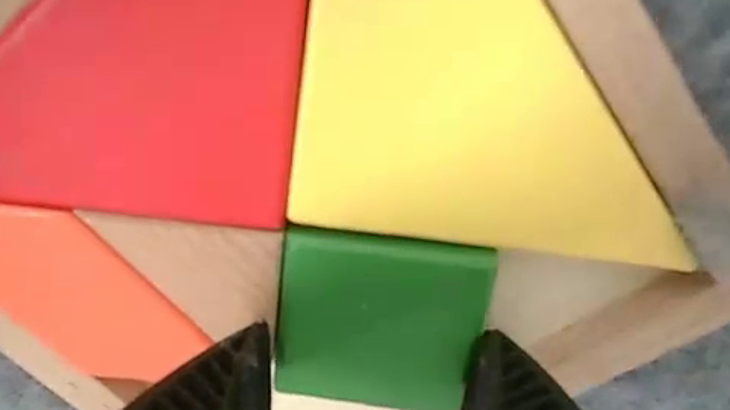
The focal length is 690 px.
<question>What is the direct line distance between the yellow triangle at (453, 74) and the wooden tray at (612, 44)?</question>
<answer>23 millimeters</answer>
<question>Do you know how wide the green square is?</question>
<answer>35 millimeters</answer>
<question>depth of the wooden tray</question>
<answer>99 millimeters</answer>
